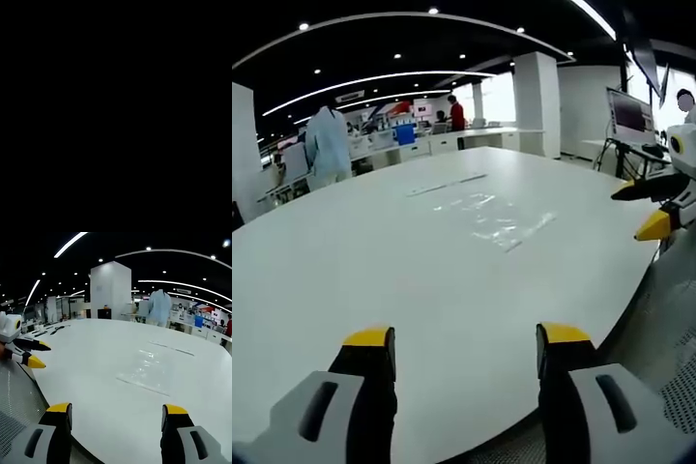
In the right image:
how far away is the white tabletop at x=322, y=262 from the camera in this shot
Approximately 329 millimetres.
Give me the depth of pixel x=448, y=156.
Approximately 1088 millimetres.
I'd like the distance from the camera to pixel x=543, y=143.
Approximately 3682 millimetres.
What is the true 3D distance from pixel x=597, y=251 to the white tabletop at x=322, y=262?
Approximately 509 millimetres.
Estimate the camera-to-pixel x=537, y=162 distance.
Approximately 833 millimetres.
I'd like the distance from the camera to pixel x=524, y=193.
Approximately 527 millimetres.
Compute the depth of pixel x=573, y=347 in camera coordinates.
Approximately 72 millimetres.
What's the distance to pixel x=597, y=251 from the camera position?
Approximately 292 millimetres.
